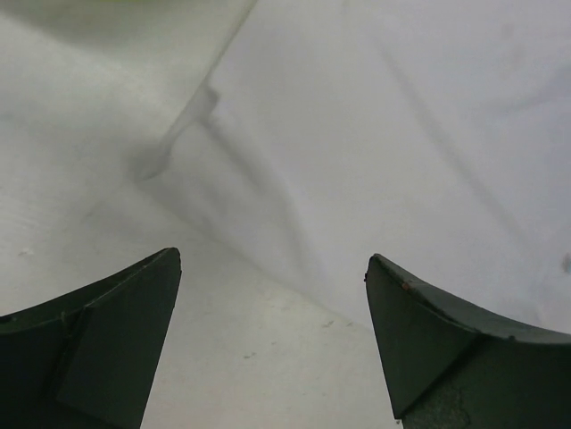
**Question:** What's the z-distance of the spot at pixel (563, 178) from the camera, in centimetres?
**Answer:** 44.7cm

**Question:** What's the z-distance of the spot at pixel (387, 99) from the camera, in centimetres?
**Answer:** 29.5cm

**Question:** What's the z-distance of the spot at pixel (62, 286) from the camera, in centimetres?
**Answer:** 22.4cm

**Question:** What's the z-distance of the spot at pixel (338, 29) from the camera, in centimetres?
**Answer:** 26.0cm

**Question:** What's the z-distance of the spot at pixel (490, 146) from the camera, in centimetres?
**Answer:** 36.8cm

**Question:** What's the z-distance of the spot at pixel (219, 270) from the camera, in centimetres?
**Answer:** 26.9cm

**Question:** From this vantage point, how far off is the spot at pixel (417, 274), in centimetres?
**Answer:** 37.1cm

